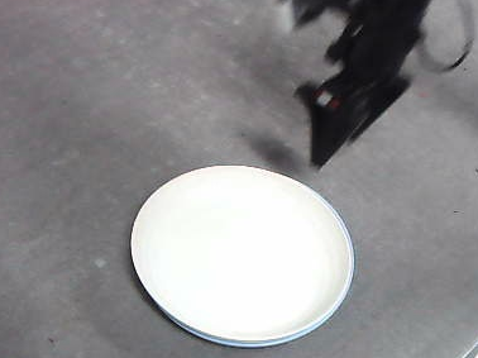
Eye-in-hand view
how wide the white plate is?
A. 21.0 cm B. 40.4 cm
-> A
